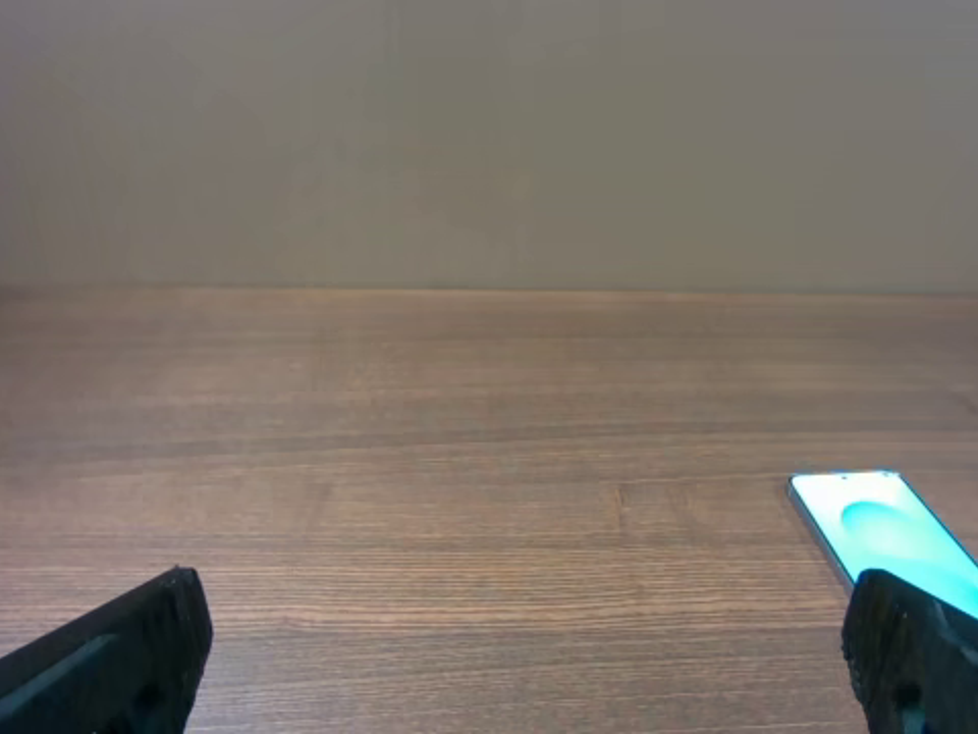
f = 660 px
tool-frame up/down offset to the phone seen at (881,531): 0.159 m down.
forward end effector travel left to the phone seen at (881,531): 0.206 m.
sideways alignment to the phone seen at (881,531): 0.185 m to the right.
